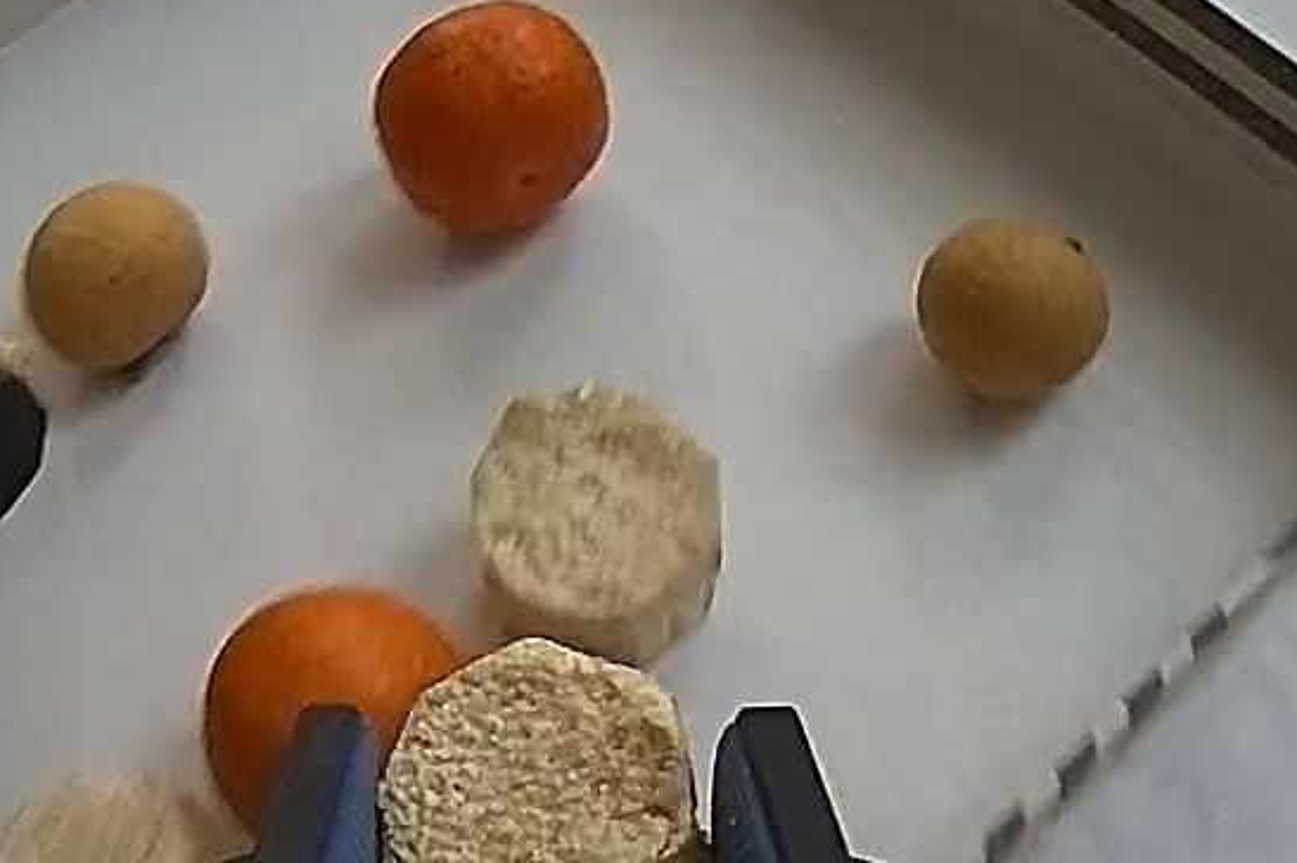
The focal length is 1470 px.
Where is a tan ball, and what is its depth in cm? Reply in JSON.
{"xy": [1013, 311], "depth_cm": 17.6}
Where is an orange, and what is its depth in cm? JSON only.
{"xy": [487, 107], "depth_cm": 19.7}
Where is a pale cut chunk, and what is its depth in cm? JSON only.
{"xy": [539, 771], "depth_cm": 11.6}
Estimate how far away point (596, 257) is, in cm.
21.4
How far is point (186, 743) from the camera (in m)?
0.183
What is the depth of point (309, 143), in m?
0.235
